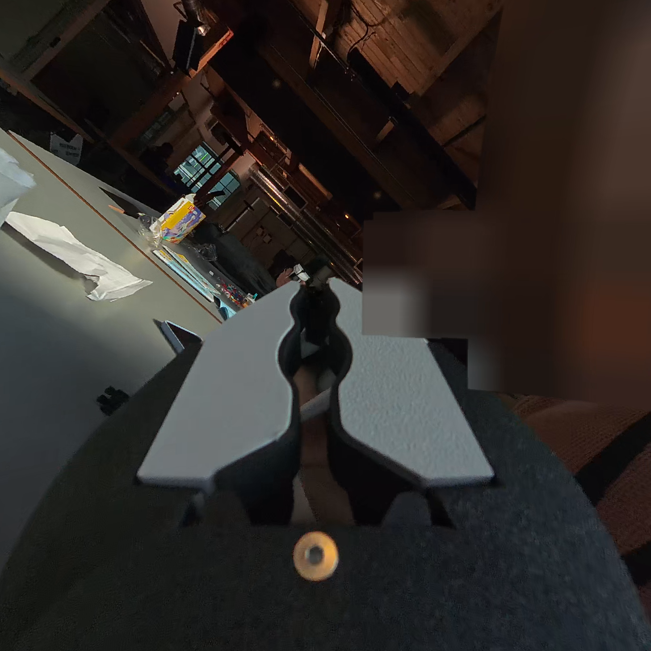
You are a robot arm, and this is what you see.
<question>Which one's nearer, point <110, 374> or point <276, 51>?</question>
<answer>point <110, 374></answer>
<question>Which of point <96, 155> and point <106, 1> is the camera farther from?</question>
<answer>point <106, 1></answer>
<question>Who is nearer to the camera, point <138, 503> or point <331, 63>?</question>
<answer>point <138, 503></answer>
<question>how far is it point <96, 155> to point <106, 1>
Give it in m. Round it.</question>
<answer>2.6</answer>
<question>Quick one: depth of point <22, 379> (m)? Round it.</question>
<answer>0.2</answer>
